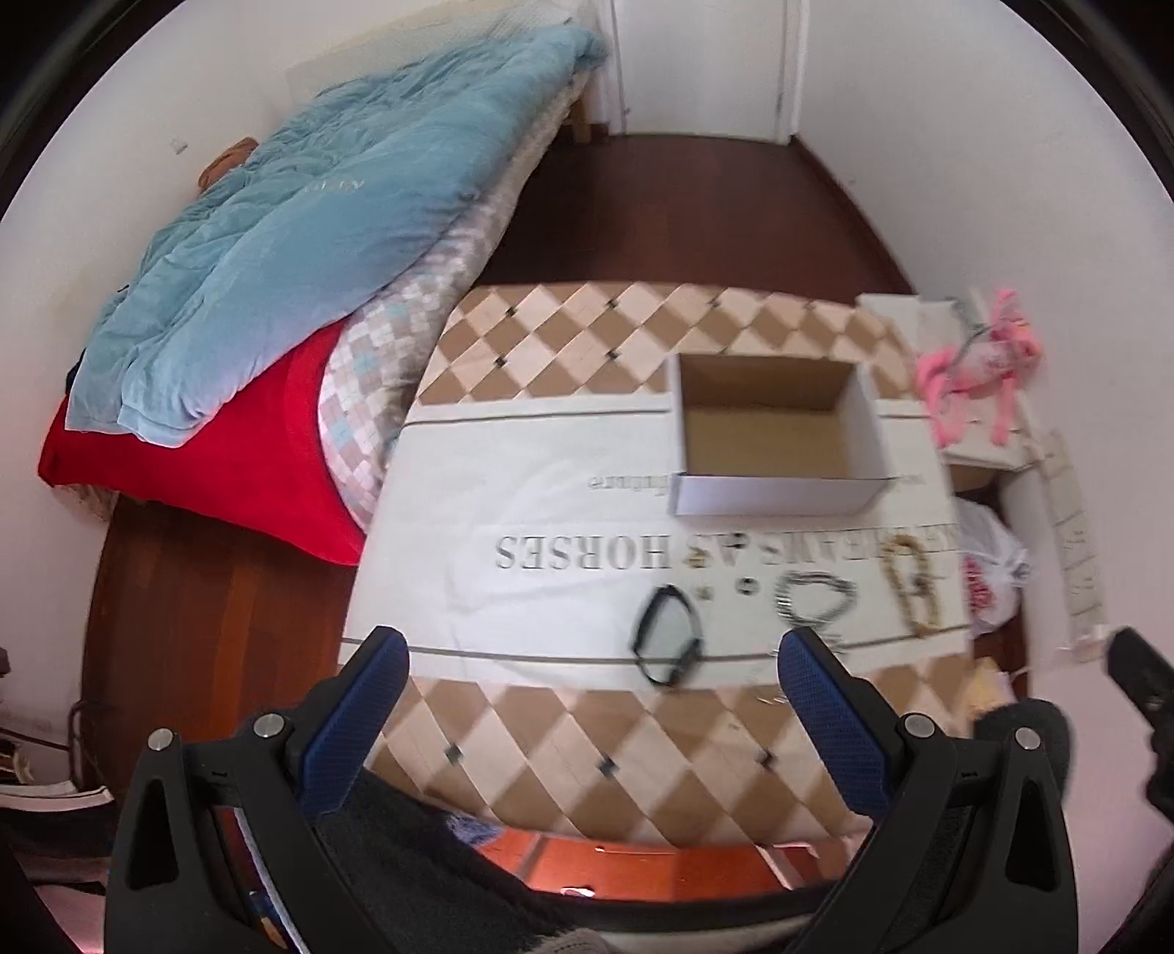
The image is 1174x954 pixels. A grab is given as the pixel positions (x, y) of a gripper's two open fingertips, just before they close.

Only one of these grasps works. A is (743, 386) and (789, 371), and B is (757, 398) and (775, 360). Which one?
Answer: B

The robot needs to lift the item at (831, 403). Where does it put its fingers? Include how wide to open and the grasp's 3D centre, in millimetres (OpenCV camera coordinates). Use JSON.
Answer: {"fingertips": [[779, 469], [792, 526]], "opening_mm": 50, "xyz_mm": [155, -1, 332]}

